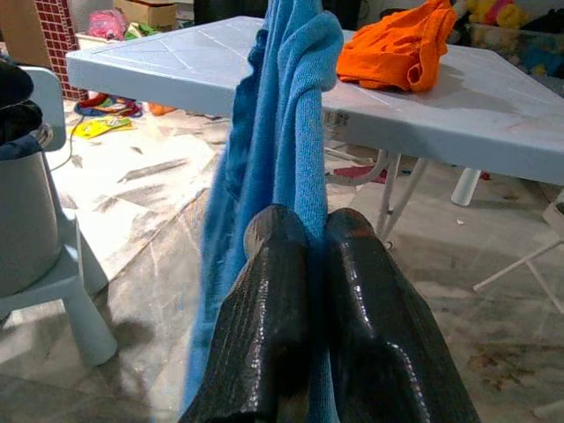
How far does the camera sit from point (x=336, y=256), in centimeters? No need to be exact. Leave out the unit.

7

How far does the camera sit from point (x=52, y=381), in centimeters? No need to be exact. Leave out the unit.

86

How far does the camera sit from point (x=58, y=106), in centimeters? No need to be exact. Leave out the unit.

81

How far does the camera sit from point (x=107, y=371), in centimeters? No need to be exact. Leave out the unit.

89

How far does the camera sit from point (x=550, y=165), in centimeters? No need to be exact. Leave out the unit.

42

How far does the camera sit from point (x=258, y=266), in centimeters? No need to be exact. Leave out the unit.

7

